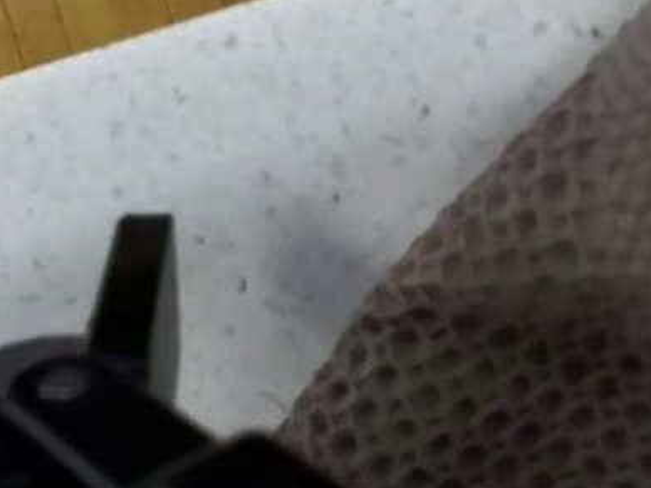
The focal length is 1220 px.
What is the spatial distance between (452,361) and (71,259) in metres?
0.074

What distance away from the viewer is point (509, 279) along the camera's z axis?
15.9cm

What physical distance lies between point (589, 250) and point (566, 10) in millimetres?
38

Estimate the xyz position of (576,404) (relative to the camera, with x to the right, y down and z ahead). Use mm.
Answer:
(33, 21, 165)

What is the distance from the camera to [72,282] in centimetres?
21.1

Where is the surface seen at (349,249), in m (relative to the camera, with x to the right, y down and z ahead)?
(0.004, 0.001, 0.191)

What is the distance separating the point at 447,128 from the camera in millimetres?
180

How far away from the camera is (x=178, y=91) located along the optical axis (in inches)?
7.63

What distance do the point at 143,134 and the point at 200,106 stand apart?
1.2cm

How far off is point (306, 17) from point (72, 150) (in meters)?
0.048

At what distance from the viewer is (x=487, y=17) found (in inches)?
6.84

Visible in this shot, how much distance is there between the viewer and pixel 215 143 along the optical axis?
0.636 ft

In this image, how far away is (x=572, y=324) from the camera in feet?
0.520

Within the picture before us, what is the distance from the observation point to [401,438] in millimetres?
173

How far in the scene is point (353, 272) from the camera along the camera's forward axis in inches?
7.57

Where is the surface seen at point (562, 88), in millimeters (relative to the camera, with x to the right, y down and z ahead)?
(33, -22, 173)
